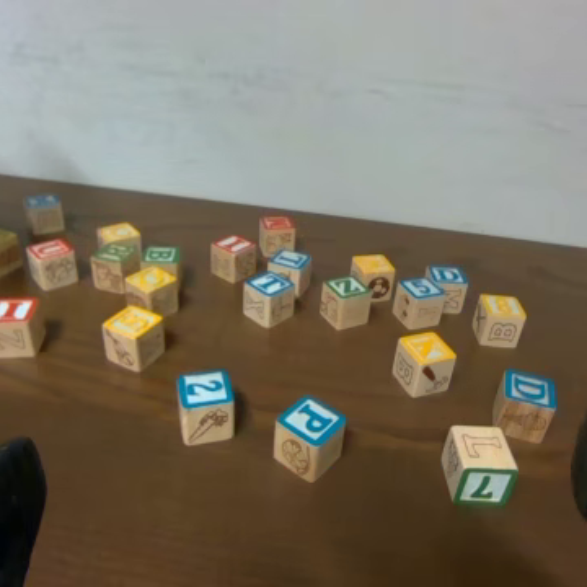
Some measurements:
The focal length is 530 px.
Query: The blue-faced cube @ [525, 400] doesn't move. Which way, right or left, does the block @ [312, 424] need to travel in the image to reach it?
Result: Right.
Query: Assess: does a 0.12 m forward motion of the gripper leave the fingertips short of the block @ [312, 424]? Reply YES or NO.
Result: YES.
